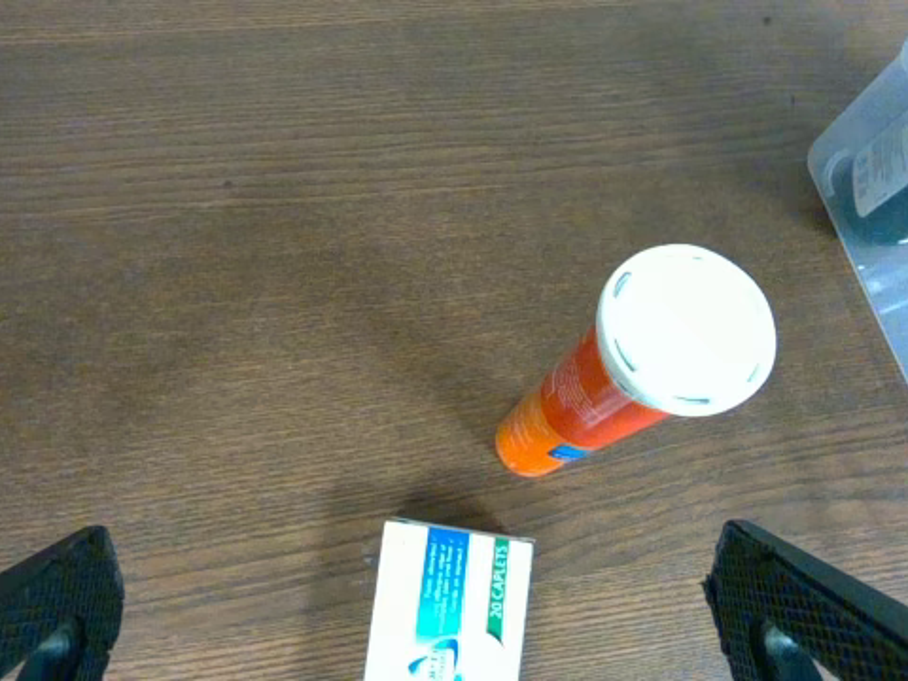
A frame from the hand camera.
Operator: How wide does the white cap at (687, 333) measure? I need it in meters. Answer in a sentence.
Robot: A gripper closing on the white cap at (687, 333) needs an opening of about 0.035 m.
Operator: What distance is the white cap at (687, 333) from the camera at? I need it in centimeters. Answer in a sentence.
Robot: The white cap at (687, 333) appears at a camera distance of 11.6 cm.
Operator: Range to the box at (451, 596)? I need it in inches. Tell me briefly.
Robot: The depth of the box at (451, 596) is 7.8 in.
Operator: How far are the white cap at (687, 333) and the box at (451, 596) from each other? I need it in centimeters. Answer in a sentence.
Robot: A straight line from the white cap at (687, 333) to the box at (451, 596) would be 12.5 cm long.
